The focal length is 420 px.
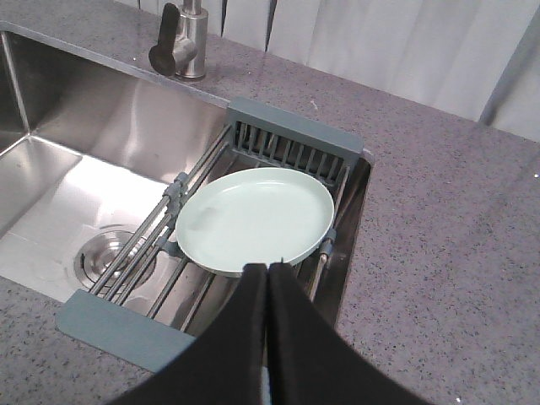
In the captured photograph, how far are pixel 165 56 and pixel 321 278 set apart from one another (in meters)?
0.337

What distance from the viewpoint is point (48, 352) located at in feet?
1.001

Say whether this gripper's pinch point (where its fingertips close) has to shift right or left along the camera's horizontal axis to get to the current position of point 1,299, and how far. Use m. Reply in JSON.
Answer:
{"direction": "left", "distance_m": 0.210}

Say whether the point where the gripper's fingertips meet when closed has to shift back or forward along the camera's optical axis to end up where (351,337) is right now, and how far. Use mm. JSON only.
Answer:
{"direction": "forward", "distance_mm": 237}

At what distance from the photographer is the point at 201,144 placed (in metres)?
0.634

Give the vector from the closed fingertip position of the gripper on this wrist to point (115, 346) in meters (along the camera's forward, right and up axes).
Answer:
(0.189, -0.114, -0.085)

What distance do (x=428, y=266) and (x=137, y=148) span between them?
47.0cm

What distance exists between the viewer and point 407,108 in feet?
2.164

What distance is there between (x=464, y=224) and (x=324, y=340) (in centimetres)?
46.1

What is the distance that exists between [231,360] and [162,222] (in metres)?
0.404

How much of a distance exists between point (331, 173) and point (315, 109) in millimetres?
101

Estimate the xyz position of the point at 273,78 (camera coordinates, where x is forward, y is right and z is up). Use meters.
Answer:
(0.655, 0.003, 0.172)

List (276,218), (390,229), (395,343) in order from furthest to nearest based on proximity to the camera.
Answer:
(276,218) → (390,229) → (395,343)

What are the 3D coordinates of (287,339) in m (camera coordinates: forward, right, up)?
(0.079, 0.003, -0.028)

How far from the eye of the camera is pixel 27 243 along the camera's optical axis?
587 millimetres

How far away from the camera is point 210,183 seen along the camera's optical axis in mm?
537

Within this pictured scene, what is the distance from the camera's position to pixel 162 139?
0.651 meters

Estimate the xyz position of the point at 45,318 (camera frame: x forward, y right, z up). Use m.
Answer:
(0.323, -0.172, -0.099)

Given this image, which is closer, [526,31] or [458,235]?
[458,235]

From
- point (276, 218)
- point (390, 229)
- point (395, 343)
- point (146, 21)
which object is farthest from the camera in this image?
point (146, 21)

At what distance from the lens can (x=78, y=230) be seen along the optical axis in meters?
0.620

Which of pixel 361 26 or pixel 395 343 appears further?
pixel 361 26

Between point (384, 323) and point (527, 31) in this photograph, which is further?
point (527, 31)

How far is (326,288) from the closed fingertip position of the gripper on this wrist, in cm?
29.3

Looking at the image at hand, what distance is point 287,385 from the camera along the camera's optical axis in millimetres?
64

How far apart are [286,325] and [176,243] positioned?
1.349 ft

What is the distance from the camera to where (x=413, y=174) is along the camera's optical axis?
542mm
